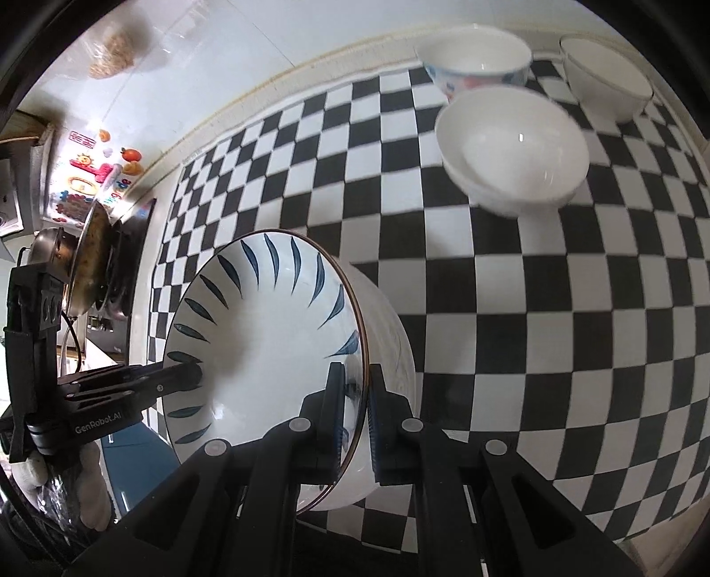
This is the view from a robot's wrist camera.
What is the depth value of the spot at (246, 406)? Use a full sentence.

Along the camera's viewing axis, the spot at (246, 406) is 6.0 inches out.

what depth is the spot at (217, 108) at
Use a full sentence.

The distance from the camera to the spot at (217, 108) is 13.5 inches.

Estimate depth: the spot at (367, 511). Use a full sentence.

The spot at (367, 511) sits 7.5 inches from the camera.

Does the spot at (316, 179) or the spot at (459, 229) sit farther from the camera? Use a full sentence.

Checking the spot at (316, 179) against the spot at (459, 229), the farther from the camera turns out to be the spot at (316, 179).

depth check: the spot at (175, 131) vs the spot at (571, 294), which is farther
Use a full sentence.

Comparing the spot at (571, 294) and the spot at (175, 131), the more distant object is the spot at (175, 131).

